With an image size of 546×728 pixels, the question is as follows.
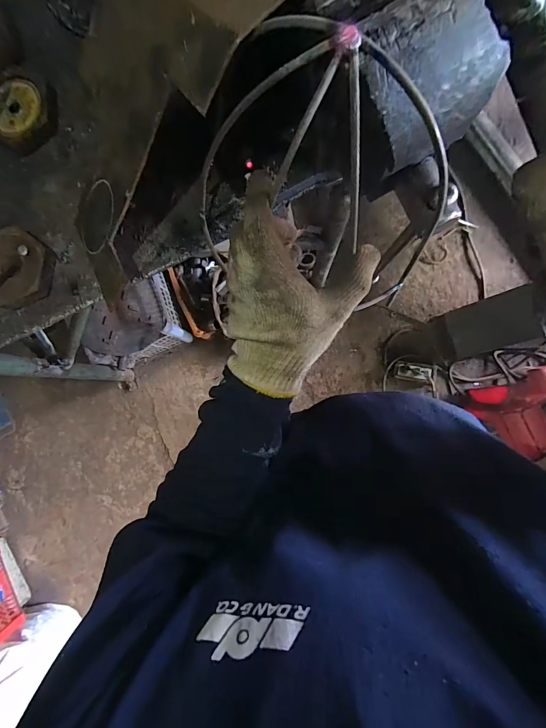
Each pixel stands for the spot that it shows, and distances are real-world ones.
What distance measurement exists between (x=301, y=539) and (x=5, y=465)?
1.64m

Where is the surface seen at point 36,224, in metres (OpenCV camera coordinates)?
(-0.340, -0.198, 0.451)

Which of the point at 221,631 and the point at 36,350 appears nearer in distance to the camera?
the point at 221,631

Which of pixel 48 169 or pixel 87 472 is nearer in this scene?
pixel 48 169

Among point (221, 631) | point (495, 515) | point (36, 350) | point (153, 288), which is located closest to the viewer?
point (221, 631)

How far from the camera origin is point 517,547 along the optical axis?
0.20 metres

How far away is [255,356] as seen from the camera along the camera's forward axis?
0.30m

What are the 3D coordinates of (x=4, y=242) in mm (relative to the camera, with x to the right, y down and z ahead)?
(-359, -161, 413)

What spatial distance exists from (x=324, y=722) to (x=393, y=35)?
1.134 ft

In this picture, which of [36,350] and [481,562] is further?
[36,350]

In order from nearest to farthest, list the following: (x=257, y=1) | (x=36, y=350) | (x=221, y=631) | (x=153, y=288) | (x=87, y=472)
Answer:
(x=221, y=631) < (x=257, y=1) < (x=36, y=350) < (x=153, y=288) < (x=87, y=472)

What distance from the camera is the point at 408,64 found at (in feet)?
0.75

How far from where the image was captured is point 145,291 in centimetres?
117.0

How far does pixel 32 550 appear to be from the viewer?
1.30 metres

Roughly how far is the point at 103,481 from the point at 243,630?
1.37 meters

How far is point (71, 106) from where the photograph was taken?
45.6 cm

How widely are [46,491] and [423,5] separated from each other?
170.8 centimetres

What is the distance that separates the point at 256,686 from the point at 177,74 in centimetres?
41.2

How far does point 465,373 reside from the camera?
1.28m

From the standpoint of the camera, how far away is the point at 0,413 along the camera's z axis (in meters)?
1.33

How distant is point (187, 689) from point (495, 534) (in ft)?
0.59

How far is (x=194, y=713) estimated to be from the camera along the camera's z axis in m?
0.14

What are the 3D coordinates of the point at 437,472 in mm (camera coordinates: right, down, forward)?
(108, 75, 253)
